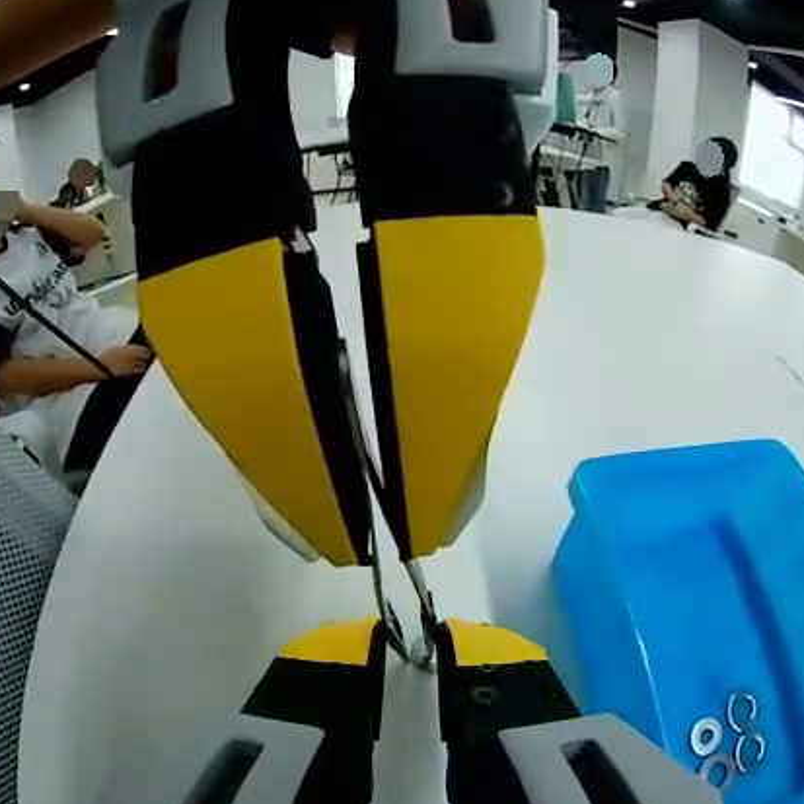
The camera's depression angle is 40°.
